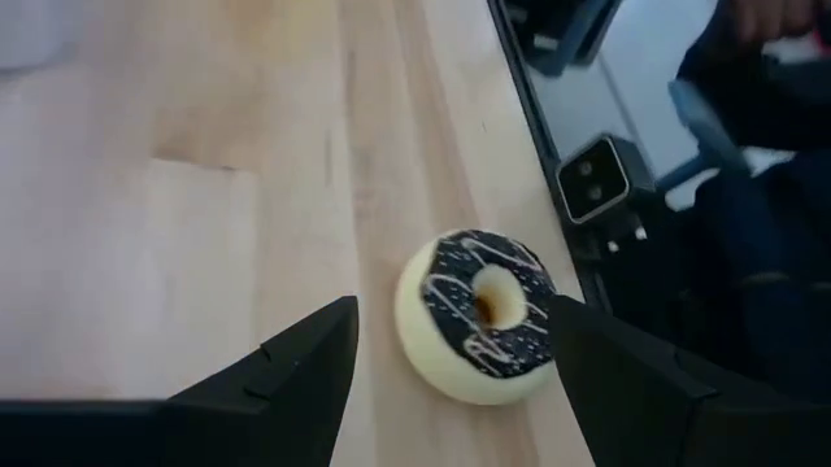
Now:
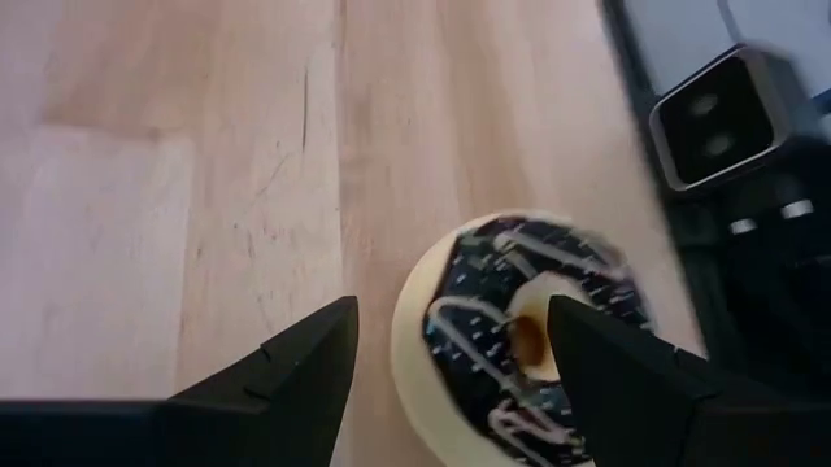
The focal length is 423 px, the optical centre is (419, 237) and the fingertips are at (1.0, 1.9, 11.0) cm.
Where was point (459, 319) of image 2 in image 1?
[444, 287]
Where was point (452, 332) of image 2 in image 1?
[440, 294]
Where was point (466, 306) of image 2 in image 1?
[448, 280]
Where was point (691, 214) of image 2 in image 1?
[584, 240]
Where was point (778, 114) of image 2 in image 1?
[628, 174]
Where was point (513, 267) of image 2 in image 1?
[475, 259]
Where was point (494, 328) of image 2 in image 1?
[464, 294]
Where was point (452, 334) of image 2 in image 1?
[440, 295]
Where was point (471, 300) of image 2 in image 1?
[451, 276]
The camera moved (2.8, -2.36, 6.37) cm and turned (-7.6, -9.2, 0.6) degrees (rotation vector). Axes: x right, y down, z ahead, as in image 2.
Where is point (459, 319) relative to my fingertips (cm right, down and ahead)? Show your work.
Same point in image 1: (444, 287)
Lens distortion: small
Corrected for the turn = (444, 287) rotated by (7.6, 9.2, -0.6) degrees = (513, 230)
Shift in y = 230 - 319 = -89 px
Pixels from centre = 230 - 237 = -7 px
Depth = (focal length * move down - pixels from centre * move ahead) / shift = (423 * (-2.36) - (-7) * 6.37) / (-89) = (-998.28 - (-44.59)) / (-89) = -953.69 / (-89) = 10.7 cm
Right of the camera = (x - centre x) * depth / focal length = (459 - 419) * 10.7 / 423 = 1.0 cm
Down from the camera = (y - centre y) * depth / focal length = (319 - 237) * 10.7 / 423 = 2.1 cm
Offset = (right, down, depth) - fingertips = (1.0, 2.1, 10.7) - (1.0, 1.9, 11.0) = (0.0, 0.2, -0.3) cm
Would the fingertips close on that exact spot? yes
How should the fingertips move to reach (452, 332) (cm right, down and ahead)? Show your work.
Same point in image 1: (440, 294)
Lens distortion: small
Corrected for the turn = (440, 294) rotated by (7.6, 9.2, -0.6) degrees = (509, 237)
Shift in y = 237 - 332 = -95 px
Pixels from centre = 237 - 237 = 0 px
Depth = (focal length * move down - pixels from centre * move ahead) / shift = (423 * (-2.36) - 0 * 6.37) / (-95) = (-998.28 - 0) / (-95) = -998.28 / (-95) = 10.5 cm
Right of the camera = (x - centre x) * depth / focal length = (452 - 419) * 10.5 / 423 = 0.8 cm
Down from the camera = (y - centre y) * depth / focal length = (332 - 237) * 10.5 / 423 = 2.4 cm
Offset = (right, down, depth) - fingertips = (0.8, 2.4, 10.5) - (1.0, 1.9, 11.0) = (-0.2, 0.5, -0.5) cm
Would the fingertips close on that exact spot? yes
